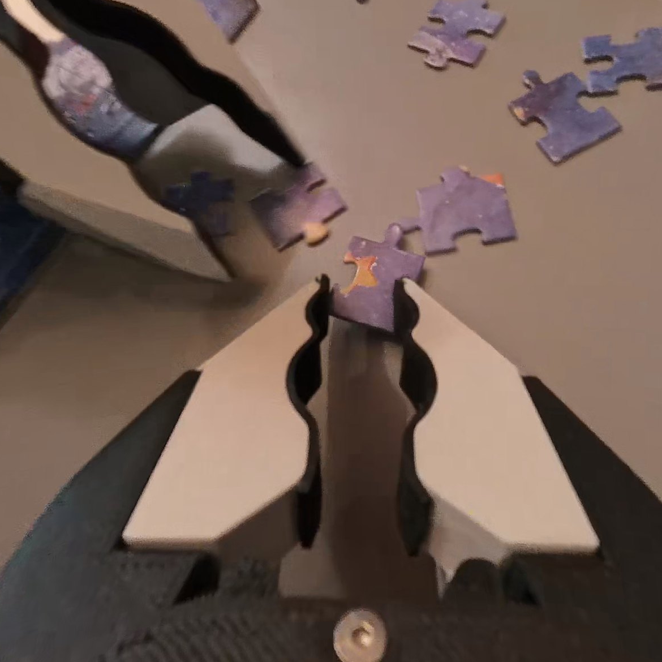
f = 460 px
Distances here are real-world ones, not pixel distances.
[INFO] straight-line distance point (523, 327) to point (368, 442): 6 centimeters
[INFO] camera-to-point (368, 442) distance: 15 centimeters
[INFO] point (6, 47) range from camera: 13 centimeters
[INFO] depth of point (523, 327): 15 centimeters
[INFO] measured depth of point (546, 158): 16 centimeters
